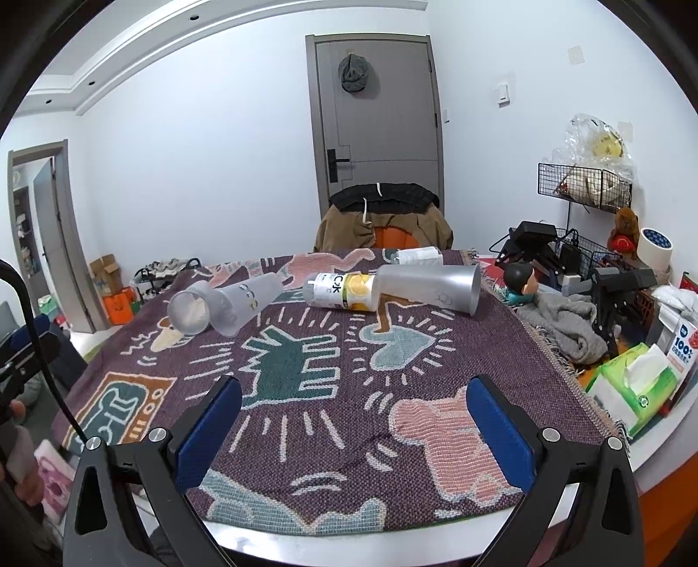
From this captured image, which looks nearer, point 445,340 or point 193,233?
point 445,340

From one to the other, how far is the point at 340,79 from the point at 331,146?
511 millimetres

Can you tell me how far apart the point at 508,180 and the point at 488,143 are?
0.820 feet

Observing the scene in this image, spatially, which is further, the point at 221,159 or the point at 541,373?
the point at 221,159

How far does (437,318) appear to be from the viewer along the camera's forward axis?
43.0cm

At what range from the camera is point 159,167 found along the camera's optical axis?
4.968ft

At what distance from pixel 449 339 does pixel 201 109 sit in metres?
2.150

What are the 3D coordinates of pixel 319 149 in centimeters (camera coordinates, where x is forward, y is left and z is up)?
(159.8, 22.5, 100.9)

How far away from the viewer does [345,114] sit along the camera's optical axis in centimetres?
148.7

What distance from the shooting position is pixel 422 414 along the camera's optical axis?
257 mm

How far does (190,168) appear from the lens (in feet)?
5.117

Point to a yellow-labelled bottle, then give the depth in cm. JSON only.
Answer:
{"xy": [338, 290], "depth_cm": 44.5}

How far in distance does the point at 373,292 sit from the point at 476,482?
0.324 meters

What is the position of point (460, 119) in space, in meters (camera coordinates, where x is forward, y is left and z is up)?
(1.232, -0.634, 1.067)

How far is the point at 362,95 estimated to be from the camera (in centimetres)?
142.6

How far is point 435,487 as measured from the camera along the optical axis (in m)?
0.184

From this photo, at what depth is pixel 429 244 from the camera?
42.75 inches

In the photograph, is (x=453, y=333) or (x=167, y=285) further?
(x=167, y=285)
